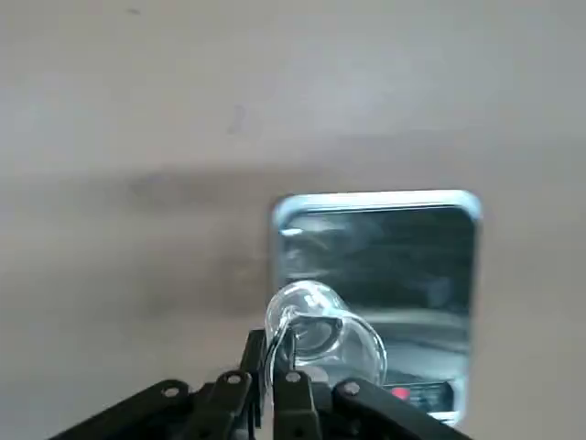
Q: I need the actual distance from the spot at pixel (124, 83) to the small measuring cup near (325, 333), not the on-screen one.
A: 21.6 cm
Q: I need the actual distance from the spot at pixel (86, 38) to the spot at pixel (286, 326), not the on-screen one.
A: 23.7 cm
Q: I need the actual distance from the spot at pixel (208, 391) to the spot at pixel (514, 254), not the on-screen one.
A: 26.5 cm
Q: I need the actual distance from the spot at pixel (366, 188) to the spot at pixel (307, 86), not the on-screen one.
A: 8.5 cm
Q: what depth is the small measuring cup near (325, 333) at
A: 19.9 cm
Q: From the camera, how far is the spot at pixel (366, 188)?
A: 26.5 cm
